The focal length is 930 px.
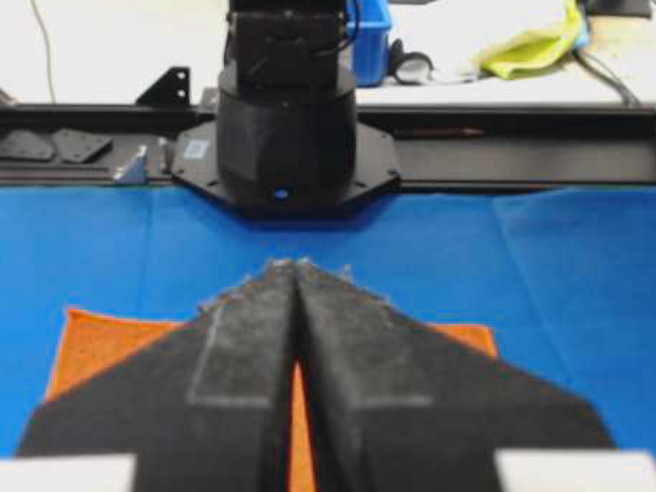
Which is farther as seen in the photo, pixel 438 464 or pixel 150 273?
pixel 150 273

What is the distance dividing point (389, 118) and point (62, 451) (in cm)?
89.0

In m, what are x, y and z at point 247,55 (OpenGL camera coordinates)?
(-0.063, 0.150, -0.732)

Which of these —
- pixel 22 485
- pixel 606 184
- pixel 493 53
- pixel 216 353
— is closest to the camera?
pixel 22 485

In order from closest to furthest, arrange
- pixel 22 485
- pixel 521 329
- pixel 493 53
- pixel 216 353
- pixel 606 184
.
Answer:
pixel 22 485 → pixel 216 353 → pixel 521 329 → pixel 606 184 → pixel 493 53

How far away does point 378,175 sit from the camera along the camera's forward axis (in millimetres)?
819

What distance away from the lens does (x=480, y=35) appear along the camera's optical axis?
1.173 meters

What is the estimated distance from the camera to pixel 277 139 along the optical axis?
0.764 metres

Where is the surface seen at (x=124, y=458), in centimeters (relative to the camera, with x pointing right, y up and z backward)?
(-1.7, -1.8, -7.7)

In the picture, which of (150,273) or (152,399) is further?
(150,273)

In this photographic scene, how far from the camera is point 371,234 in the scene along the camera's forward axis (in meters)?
0.772

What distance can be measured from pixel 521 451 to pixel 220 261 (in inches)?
25.72

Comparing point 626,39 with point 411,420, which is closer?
point 411,420

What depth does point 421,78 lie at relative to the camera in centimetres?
111.9

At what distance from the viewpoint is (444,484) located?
77 mm

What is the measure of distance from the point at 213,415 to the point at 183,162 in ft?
2.512

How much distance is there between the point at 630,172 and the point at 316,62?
1.103 feet

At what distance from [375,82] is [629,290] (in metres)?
0.482

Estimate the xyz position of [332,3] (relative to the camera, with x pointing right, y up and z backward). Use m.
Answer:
(0.003, 0.185, -0.714)

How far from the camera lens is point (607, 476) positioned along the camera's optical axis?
78 millimetres

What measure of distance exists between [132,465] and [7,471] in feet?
0.034

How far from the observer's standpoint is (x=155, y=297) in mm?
678

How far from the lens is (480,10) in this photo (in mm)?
1217
